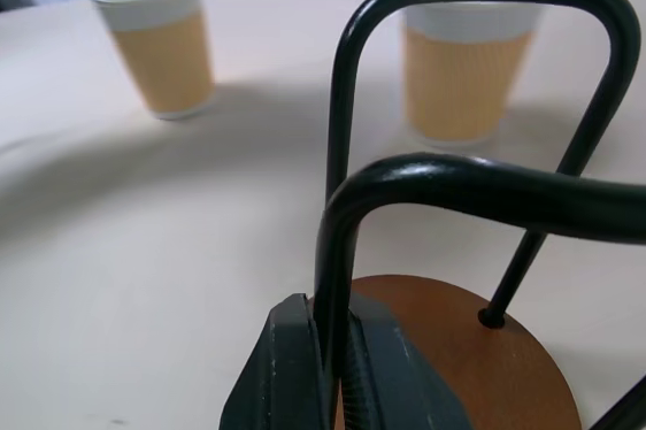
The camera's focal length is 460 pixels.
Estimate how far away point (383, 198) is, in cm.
6.1
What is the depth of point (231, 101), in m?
0.342
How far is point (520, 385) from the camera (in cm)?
15.2
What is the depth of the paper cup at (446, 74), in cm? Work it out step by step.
Physical size ≈ 6.0 cm
Opposite edges: (405, 74), (515, 74)
Size in the image = 515 - 405 = 110 px
Distance from the camera = focal length × physical size / size in the image = 460 × 6.0 / 110 = 25.1 cm
